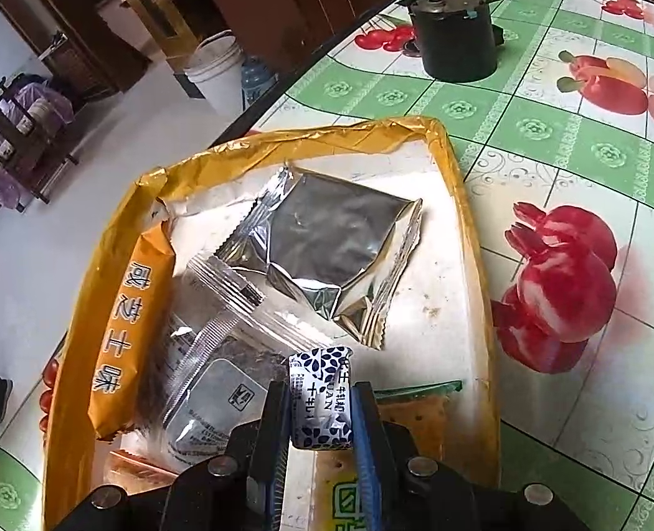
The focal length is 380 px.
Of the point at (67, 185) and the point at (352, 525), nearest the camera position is the point at (352, 525).
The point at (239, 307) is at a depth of 16 centimeters.
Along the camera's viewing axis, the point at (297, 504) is 14 centimeters out.
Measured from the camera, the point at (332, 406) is 12 centimeters away.
